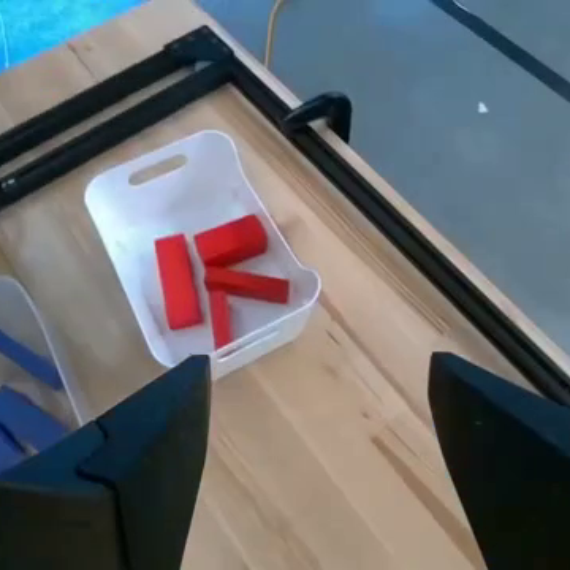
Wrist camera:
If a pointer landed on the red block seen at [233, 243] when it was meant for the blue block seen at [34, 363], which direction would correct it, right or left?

left

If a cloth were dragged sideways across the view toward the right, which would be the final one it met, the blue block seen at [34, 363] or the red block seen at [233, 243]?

the red block

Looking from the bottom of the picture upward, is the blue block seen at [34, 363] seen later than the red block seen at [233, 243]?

no

